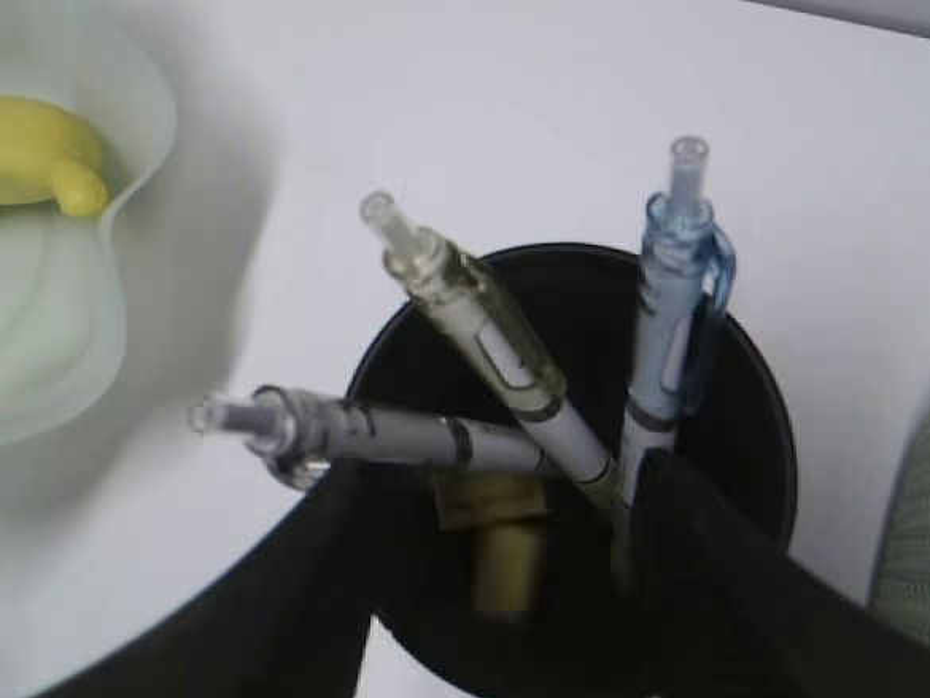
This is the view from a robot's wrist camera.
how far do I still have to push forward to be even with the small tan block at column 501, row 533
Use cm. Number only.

5.2

